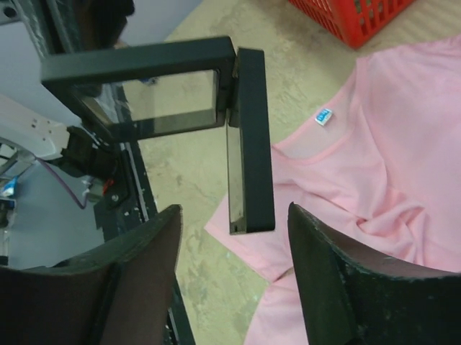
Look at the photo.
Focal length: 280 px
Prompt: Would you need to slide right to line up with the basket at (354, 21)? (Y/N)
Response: Y

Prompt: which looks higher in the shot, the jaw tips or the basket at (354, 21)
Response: the basket at (354, 21)

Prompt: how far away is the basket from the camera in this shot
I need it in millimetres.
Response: 373 mm

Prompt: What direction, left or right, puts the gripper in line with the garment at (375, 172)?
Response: right

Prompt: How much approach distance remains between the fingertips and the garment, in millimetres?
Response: 144 mm

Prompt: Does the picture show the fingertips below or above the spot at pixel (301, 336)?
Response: above

